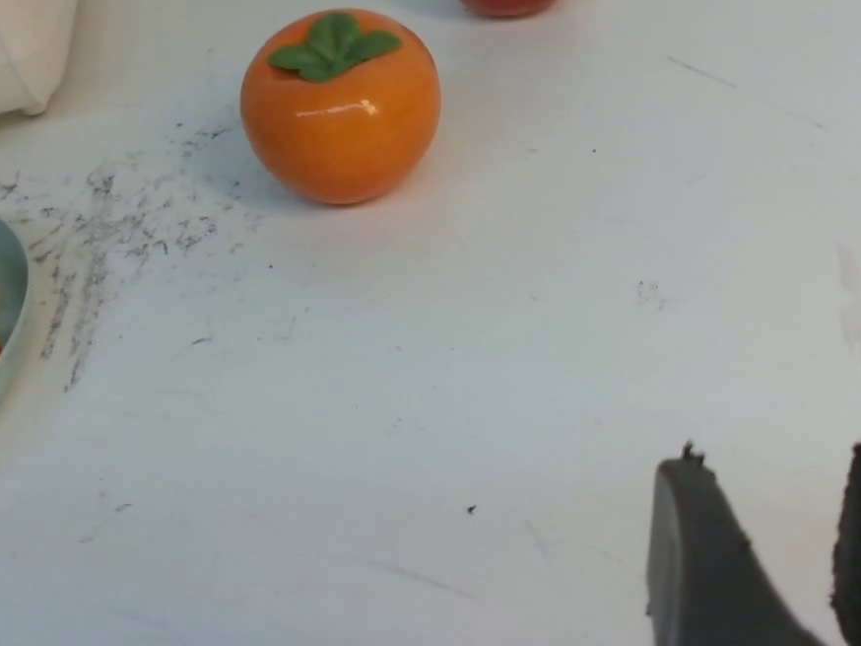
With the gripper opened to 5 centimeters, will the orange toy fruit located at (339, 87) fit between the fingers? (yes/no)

No.

